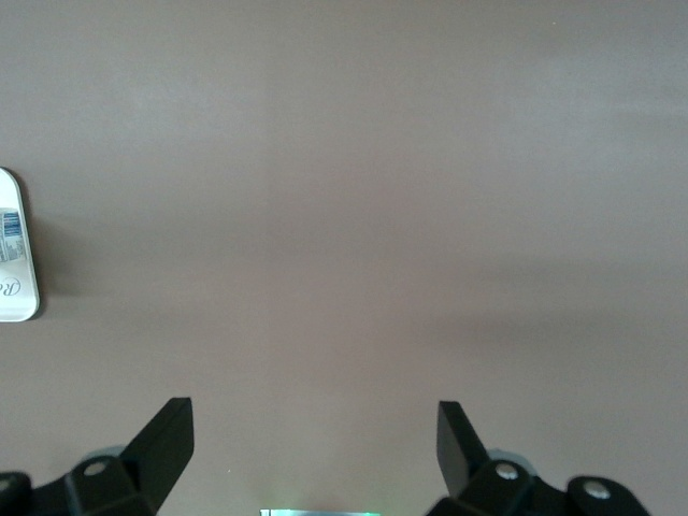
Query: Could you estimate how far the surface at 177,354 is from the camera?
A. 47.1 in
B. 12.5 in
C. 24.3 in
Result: C.
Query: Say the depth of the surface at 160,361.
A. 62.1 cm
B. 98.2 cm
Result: A.
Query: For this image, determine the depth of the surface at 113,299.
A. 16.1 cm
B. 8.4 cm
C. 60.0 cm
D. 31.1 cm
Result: C.
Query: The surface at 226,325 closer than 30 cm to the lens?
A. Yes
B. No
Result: B.
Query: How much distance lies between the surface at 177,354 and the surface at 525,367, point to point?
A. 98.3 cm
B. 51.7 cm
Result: B.
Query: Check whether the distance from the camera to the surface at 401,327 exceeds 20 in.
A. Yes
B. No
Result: A.
